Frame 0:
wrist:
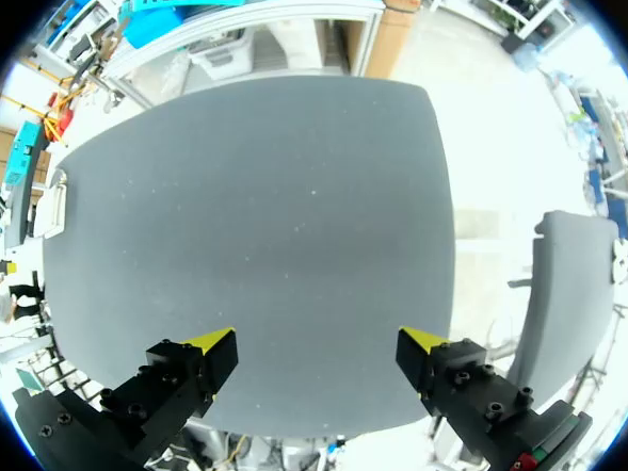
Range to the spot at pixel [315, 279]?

Approx. 324 mm.

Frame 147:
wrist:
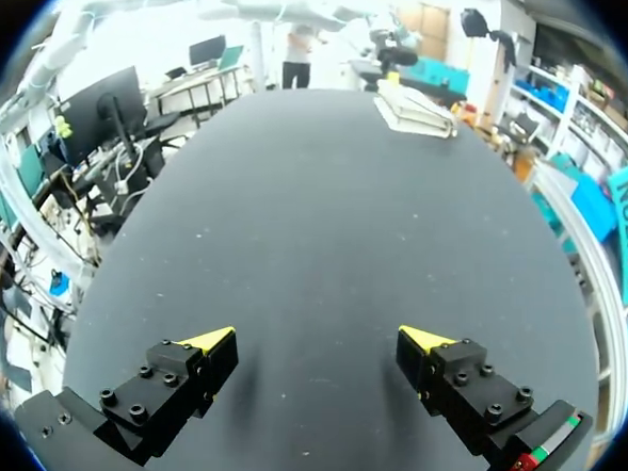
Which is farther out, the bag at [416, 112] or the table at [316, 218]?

The bag.

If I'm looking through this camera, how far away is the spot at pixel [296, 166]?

Approx. 291 mm.

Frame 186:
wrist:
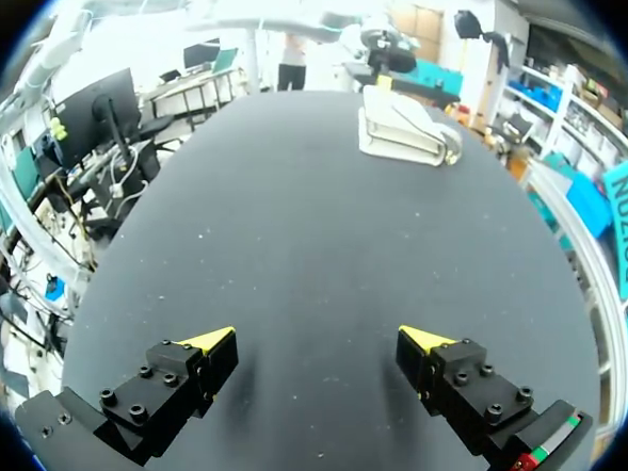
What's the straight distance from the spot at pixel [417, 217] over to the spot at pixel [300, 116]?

Approx. 338 mm.

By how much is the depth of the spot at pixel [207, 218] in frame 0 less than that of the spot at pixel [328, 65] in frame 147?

1898 mm.

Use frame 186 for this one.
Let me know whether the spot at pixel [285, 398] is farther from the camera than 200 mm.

Nope.

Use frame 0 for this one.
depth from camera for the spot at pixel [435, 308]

Approx. 318 mm.

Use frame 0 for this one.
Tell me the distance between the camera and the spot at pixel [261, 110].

Approx. 341 mm.

